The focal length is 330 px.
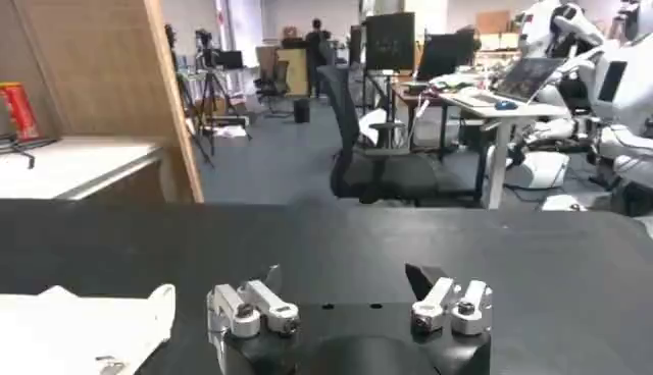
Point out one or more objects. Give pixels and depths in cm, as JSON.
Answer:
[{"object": "shirt", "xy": [72, 332], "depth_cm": 33.8}]

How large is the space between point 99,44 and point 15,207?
93.7 cm

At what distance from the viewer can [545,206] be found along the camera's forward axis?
1797 mm

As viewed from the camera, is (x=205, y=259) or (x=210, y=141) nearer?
(x=205, y=259)

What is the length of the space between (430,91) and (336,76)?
2.430 ft

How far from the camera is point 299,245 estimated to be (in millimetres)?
514

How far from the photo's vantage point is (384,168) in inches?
61.42

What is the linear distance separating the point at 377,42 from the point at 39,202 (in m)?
2.05

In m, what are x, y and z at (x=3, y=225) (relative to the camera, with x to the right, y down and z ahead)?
(-0.605, 0.062, 0.613)

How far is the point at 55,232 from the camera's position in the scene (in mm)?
580

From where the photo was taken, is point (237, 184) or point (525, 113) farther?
point (237, 184)

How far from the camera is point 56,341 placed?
0.33m

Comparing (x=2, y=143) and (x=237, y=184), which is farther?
(x=237, y=184)

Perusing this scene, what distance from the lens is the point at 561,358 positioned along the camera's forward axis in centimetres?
31.0

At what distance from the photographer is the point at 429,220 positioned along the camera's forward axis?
569 millimetres

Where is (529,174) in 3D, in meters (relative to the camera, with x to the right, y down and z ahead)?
(1.500, -0.132, 2.475)

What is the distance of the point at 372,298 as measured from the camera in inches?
15.66

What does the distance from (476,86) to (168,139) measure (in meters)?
1.71
